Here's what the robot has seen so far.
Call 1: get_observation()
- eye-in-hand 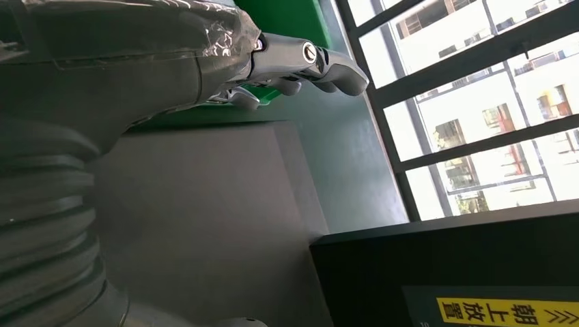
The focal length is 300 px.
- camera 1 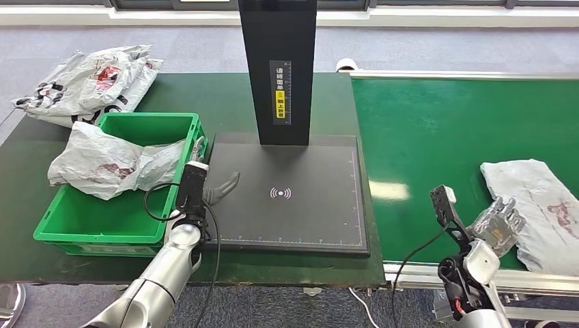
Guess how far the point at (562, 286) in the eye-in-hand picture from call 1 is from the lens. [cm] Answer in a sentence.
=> The point at (562, 286) in the eye-in-hand picture from call 1 sits 18.3 centimeters from the camera.
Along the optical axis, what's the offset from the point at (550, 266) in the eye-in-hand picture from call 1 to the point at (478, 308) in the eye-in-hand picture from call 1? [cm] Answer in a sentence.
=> From the viewpoint, the point at (478, 308) in the eye-in-hand picture from call 1 is farther than the point at (550, 266) in the eye-in-hand picture from call 1 by approximately 2.8 centimeters.
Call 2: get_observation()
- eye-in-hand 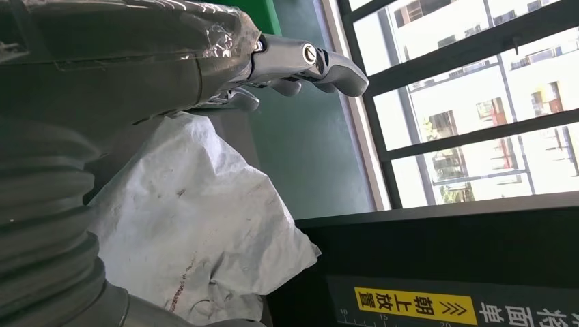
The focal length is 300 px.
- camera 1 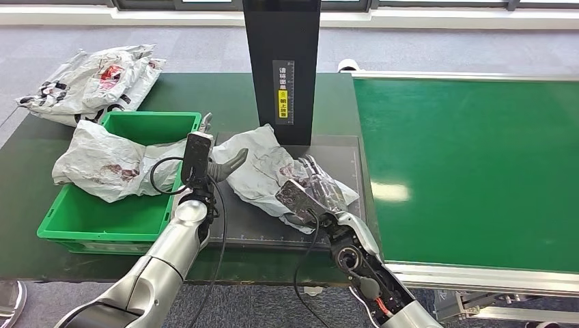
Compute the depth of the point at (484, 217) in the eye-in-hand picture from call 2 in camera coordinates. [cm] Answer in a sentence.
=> Along the camera's viewing axis, the point at (484, 217) in the eye-in-hand picture from call 2 is 18.0 centimeters out.
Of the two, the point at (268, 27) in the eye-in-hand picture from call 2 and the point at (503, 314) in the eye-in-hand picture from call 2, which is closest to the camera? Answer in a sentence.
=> Between the point at (268, 27) in the eye-in-hand picture from call 2 and the point at (503, 314) in the eye-in-hand picture from call 2, the lens is nearest to the point at (503, 314) in the eye-in-hand picture from call 2.
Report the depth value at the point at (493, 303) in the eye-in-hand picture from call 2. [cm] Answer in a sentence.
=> The depth of the point at (493, 303) in the eye-in-hand picture from call 2 is 18.4 centimeters.
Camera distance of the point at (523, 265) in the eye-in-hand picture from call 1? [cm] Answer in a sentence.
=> Along the camera's viewing axis, the point at (523, 265) in the eye-in-hand picture from call 1 is 19.3 centimeters out.
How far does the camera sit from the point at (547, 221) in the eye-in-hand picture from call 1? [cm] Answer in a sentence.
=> The estimated depth of the point at (547, 221) in the eye-in-hand picture from call 1 from the camera is 18.3 centimeters.
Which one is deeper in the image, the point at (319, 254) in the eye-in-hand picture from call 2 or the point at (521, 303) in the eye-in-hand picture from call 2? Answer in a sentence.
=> Depth comparison of the point at (521, 303) in the eye-in-hand picture from call 2 and the point at (319, 254) in the eye-in-hand picture from call 2: the farther is the point at (319, 254) in the eye-in-hand picture from call 2.
